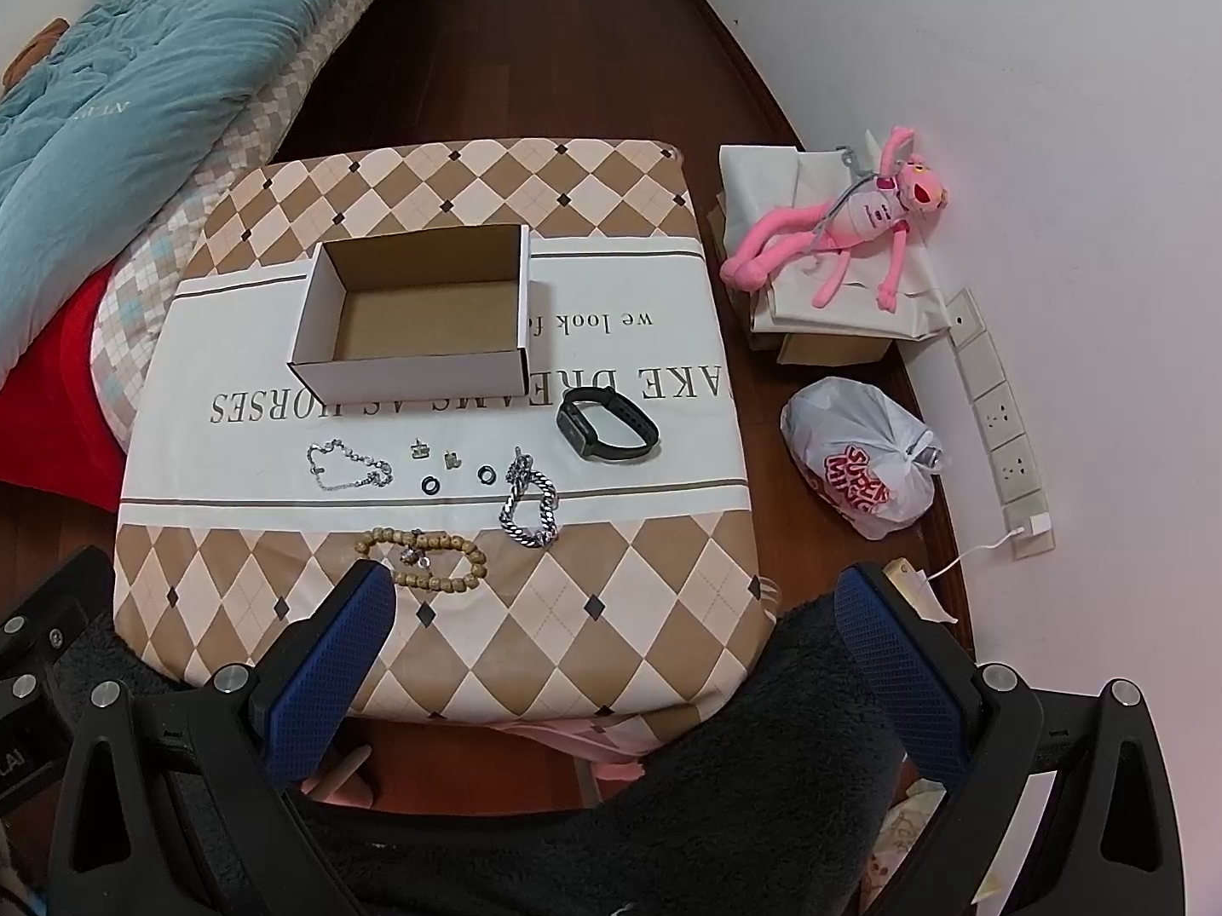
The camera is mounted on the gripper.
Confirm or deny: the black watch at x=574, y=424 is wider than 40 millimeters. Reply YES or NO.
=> YES
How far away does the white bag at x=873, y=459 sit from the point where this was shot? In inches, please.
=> Roughly 28.3 inches from the viewpoint.
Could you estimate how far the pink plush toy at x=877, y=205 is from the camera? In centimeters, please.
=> Maybe 77.3 centimeters.
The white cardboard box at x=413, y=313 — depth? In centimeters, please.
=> Estimated at 43.2 centimeters.
